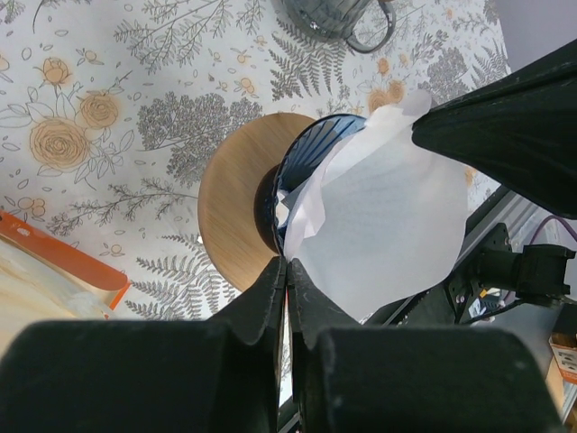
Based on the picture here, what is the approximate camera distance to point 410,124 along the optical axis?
161 millimetres

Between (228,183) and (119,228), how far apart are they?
0.153 meters

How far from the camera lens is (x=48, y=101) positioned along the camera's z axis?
0.268 m

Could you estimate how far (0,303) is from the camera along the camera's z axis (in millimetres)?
159

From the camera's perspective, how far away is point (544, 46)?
0.626 m

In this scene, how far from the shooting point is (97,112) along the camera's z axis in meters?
0.286

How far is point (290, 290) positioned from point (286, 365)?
316 mm

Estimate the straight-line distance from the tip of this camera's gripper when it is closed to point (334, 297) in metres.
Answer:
0.036

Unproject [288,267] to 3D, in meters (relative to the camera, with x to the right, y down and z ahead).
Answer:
(0.000, 0.018, 0.132)

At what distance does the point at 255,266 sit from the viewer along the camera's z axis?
0.675 ft

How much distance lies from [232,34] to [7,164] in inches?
8.99

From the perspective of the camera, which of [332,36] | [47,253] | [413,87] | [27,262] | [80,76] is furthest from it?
[413,87]

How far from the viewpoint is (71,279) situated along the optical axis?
0.185 m

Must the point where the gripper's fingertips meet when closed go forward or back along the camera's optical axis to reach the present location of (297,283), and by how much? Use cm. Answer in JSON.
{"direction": "back", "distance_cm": 3.9}

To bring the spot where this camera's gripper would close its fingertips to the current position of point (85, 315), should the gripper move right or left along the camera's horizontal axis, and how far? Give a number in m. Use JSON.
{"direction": "left", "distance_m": 0.101}

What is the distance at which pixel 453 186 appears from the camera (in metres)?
0.177

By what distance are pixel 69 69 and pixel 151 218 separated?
0.437 feet

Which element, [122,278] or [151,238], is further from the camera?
[151,238]

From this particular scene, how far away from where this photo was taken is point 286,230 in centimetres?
15.9

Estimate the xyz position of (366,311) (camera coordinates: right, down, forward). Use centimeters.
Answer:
(3.6, 4.3, 16.6)

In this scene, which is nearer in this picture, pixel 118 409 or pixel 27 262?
pixel 118 409

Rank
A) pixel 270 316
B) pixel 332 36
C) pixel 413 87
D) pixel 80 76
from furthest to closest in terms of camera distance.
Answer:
pixel 413 87
pixel 332 36
pixel 80 76
pixel 270 316

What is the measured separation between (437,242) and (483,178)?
1.673ft

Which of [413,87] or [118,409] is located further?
[413,87]

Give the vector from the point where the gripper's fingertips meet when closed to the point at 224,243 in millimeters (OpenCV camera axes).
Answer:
(-34, -6, 47)

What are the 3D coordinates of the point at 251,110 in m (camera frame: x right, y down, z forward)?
(-0.040, -0.113, 0.362)

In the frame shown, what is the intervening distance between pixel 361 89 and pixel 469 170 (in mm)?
262
